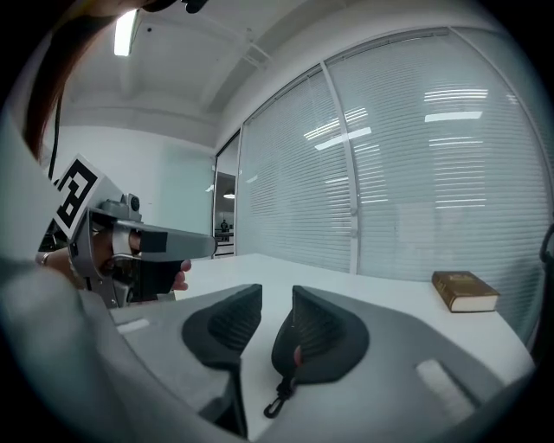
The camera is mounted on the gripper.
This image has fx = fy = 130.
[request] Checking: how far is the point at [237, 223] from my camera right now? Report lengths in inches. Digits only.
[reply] 50.9
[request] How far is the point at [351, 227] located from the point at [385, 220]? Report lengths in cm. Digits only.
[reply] 15.6
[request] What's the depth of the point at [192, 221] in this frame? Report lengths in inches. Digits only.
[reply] 70.2
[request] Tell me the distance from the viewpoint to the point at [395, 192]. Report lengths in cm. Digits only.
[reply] 42.8
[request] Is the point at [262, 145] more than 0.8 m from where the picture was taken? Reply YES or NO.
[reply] YES
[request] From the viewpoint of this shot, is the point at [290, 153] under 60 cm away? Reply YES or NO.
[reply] NO
